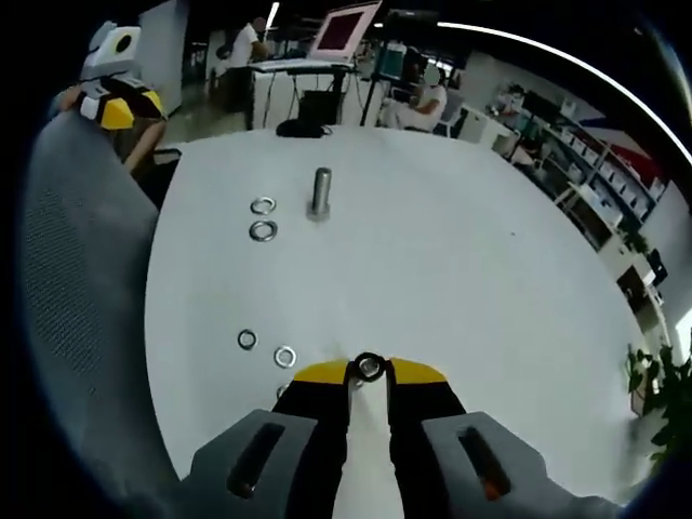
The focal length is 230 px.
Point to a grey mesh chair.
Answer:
(76, 281)

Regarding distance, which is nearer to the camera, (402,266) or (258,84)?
(402,266)

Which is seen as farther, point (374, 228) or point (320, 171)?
point (374, 228)

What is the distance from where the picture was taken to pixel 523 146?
2.947 m

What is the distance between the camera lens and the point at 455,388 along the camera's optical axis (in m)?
0.183

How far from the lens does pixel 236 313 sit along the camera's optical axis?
187mm

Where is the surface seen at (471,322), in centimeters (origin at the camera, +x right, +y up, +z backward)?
(12.8, -7.4, -23.7)

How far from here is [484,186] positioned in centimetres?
51.7

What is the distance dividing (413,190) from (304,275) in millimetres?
265

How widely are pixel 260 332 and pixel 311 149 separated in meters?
0.378

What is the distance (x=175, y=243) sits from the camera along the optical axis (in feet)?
0.705

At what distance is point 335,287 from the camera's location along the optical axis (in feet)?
0.759

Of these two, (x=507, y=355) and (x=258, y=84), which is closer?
(x=507, y=355)

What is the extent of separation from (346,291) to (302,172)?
23.7cm

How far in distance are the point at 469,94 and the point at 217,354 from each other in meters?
6.073

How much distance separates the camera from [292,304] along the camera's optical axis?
8.20 inches

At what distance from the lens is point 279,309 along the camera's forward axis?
20.1cm

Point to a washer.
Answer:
(370,368)

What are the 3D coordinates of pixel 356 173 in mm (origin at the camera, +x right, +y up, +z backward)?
(-9, 154, -393)
